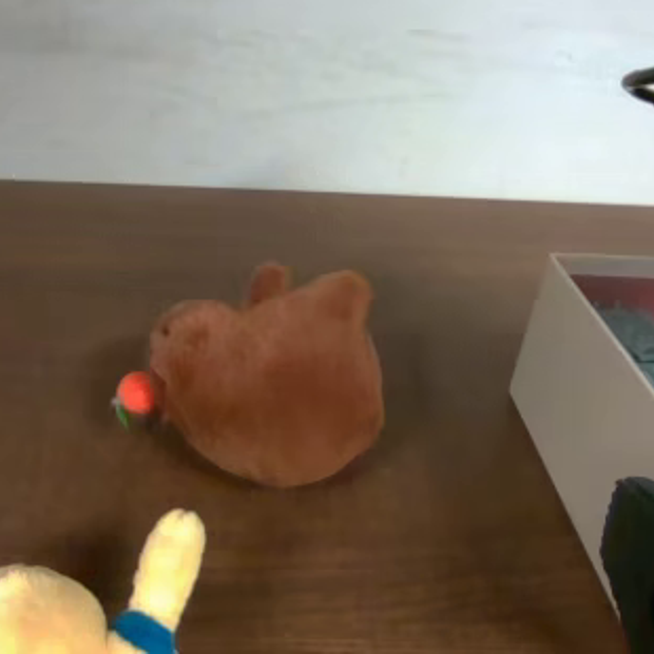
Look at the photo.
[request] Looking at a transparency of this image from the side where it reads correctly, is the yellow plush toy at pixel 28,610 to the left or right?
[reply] Left.
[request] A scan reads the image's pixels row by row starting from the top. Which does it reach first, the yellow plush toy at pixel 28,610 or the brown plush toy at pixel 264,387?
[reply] The brown plush toy.
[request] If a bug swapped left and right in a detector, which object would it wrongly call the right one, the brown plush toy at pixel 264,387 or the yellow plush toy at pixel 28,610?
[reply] The yellow plush toy.
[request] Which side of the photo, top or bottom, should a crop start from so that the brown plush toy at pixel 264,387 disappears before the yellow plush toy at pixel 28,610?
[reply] Top.
